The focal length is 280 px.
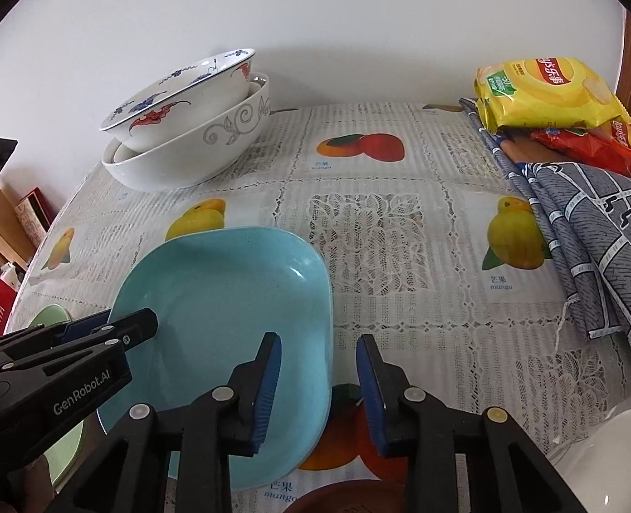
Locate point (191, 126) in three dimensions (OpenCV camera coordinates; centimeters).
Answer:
(-10.6, -11.2, 20.4)

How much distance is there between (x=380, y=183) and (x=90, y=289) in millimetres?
279

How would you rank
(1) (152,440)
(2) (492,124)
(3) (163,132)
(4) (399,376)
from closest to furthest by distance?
(1) (152,440) → (4) (399,376) → (3) (163,132) → (2) (492,124)

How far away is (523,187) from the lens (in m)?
0.18

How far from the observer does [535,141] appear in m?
0.22

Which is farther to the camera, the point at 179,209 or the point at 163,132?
the point at 179,209

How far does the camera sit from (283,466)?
0.289 ft

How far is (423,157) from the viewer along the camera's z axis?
0.23 metres

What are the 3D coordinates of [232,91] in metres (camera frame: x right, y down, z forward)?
(-0.074, -0.148, 0.211)

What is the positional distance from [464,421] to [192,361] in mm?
146

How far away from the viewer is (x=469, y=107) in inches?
10.97

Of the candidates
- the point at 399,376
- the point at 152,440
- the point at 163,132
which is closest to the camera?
the point at 152,440

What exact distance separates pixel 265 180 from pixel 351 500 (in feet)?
0.77

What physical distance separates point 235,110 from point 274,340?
0.604 feet

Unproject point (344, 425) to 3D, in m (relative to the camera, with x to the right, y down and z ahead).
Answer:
(0.014, 0.082, 0.119)

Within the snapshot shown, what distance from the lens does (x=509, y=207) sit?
0.577 ft

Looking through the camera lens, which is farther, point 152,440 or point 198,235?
point 198,235

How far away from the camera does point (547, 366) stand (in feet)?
0.36

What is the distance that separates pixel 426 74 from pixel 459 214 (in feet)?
0.79

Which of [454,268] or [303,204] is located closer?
[454,268]

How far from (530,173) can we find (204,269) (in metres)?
0.26

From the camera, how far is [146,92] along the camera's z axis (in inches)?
10.42

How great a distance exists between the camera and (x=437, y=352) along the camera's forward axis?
13.3 cm
